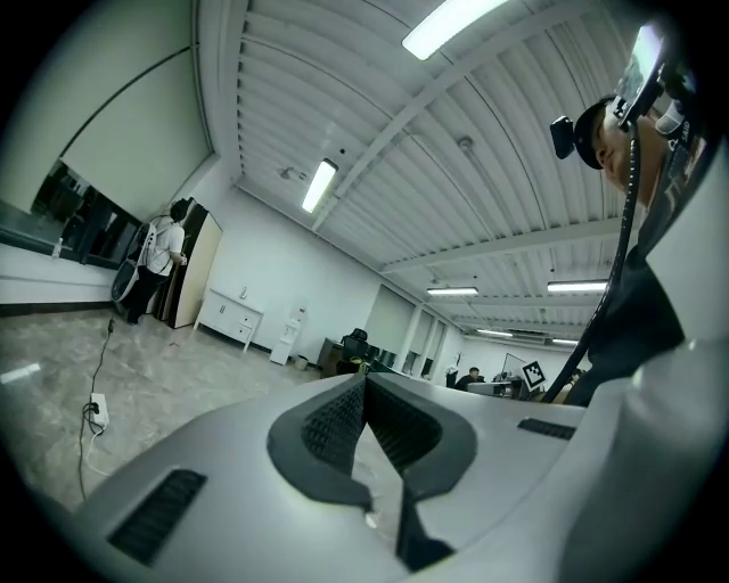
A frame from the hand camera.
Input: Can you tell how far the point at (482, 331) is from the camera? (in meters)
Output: Approximately 4.86 meters.
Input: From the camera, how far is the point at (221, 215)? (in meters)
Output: About 2.75 meters.
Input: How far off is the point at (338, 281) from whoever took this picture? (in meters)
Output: It's 4.08 meters away.
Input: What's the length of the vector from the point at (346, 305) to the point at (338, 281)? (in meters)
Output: About 0.61 meters apart.
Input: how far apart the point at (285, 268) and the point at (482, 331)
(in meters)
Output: About 5.91 meters, straight-line.
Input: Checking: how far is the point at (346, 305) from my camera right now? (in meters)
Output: It's roughly 4.17 meters from the lens.
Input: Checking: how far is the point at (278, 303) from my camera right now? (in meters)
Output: About 3.37 meters from the camera.
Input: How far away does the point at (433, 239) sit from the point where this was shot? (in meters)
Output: Close to 2.73 meters.
